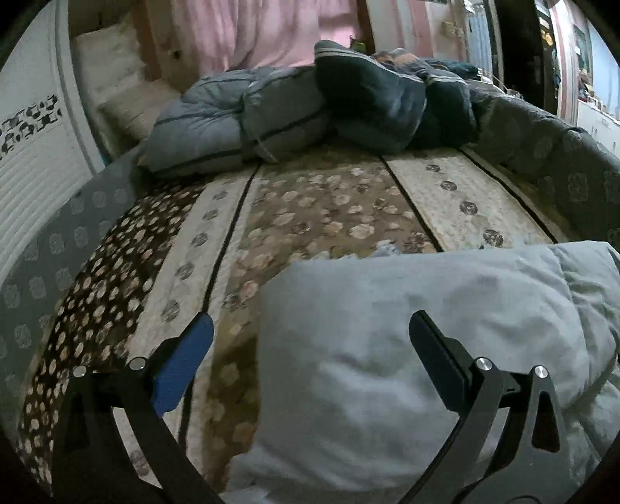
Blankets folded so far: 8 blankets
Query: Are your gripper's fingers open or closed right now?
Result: Open
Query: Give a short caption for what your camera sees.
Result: Bedding on a floral-patterned bed
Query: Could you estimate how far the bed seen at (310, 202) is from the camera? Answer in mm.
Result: approx. 555 mm
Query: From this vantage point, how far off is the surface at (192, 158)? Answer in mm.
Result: approx. 779 mm
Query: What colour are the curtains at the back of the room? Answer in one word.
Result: Pink
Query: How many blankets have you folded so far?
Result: 8 blankets
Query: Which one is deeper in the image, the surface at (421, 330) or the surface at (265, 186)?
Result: the surface at (265, 186)
